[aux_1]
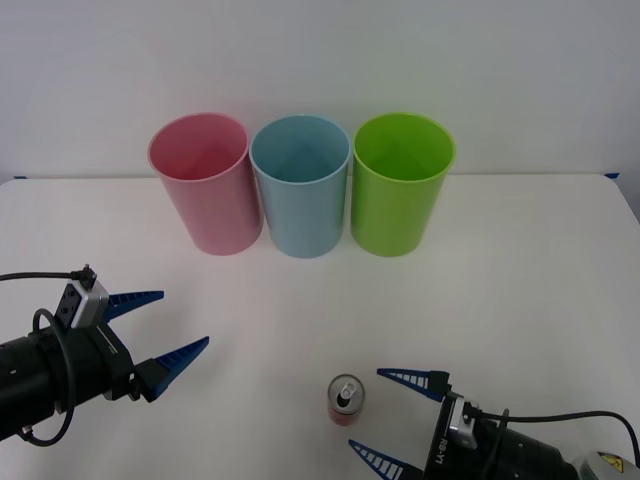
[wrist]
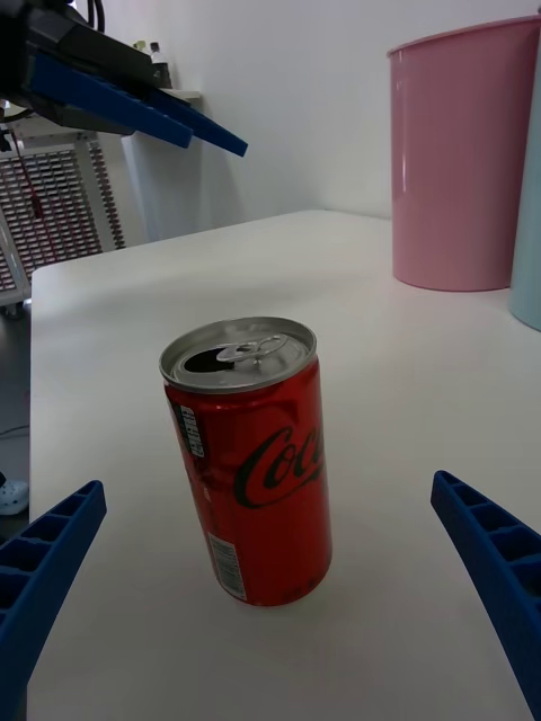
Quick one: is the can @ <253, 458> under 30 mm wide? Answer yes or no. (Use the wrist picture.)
no

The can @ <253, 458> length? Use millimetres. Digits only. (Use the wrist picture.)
110

